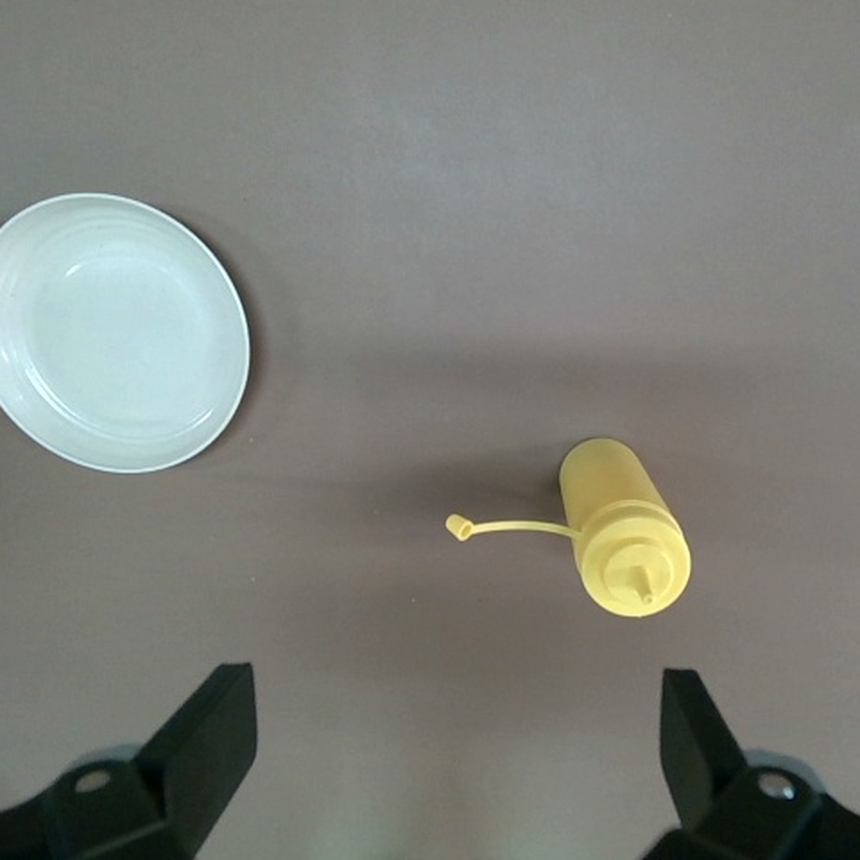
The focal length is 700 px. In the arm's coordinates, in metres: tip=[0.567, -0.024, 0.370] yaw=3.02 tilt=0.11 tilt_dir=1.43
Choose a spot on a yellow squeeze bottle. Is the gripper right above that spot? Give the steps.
Yellow squeeze bottle: pixel (631, 550)
Going straight down, the gripper lands at: (490, 401)
Gap right in the image: about 0.075 m
Gap up in the image: about -0.043 m
Image right, in the arm's axes = (cos(yaw), sin(yaw)) = (cos(3.02), sin(3.02)) = (-0.993, 0.121)
Image up, in the arm's axes = (-sin(yaw), cos(yaw)) = (-0.121, -0.993)
Move = gap right * image right + gap up * image up = 0.075 * (-0.993, 0.121) + (-0.043) * (-0.121, -0.993) = (-0.069, 0.052) m
New position = tip + move = (0.567, -0.024) + (-0.069, 0.052) = (0.498, 0.028) m
Distance to move = sqrt((-0.069)^2 + 0.052^2) = 0.086 m
Lined up (within 0.02 m)? 0.086 >= 0.02, so no
